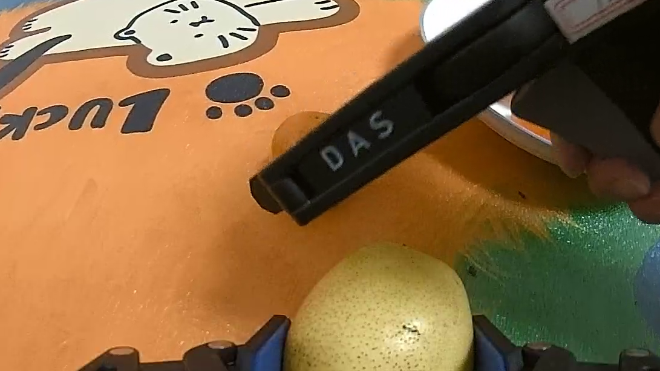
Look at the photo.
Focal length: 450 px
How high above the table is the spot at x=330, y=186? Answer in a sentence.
It's 79 millimetres up.
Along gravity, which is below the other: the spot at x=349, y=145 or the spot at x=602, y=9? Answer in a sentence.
The spot at x=349, y=145 is lower.
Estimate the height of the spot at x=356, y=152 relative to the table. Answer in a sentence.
Its height is 91 millimetres.
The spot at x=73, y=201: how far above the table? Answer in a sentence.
Its height is 0 millimetres.
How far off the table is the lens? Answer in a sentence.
It's 175 millimetres up.
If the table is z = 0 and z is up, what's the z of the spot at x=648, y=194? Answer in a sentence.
It's 82 millimetres up.
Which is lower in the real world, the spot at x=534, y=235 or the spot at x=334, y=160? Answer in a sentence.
The spot at x=534, y=235 is lower.
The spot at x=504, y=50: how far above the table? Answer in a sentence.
Its height is 126 millimetres.
